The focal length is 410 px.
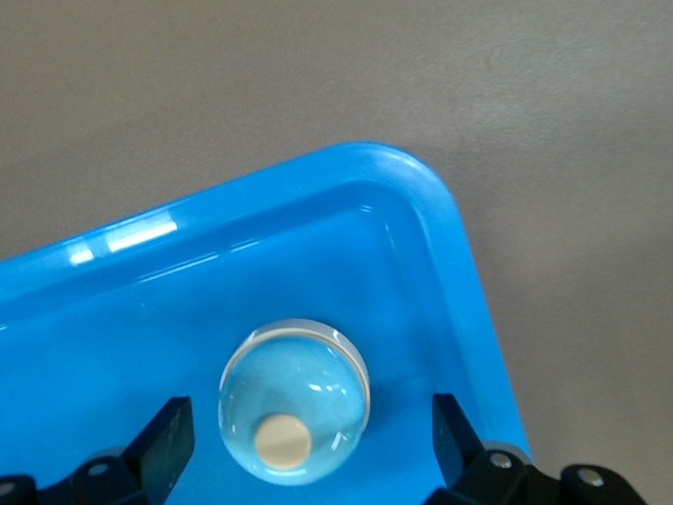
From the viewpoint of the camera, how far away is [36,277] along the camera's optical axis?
150 millimetres

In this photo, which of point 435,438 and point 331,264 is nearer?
point 435,438

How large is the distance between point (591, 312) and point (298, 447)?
0.138 m

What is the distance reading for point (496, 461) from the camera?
0.338 feet

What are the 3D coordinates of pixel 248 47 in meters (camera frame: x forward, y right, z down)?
(0.171, -0.038, -0.087)

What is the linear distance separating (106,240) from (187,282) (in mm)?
42

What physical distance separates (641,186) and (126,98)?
8.85 inches

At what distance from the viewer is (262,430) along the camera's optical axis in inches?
5.57

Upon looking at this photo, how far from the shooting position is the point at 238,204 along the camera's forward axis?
0.146m

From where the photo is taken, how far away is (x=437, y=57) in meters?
0.169

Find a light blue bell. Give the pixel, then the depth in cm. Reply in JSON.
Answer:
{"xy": [293, 400], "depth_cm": 14.6}

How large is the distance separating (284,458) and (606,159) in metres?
0.176

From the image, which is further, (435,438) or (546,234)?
(546,234)

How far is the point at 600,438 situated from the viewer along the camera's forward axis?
0.186 m

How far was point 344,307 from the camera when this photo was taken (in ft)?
0.589

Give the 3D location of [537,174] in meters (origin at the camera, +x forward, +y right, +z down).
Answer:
(0.173, 0.085, -0.034)

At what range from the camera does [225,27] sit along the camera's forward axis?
17.1 cm
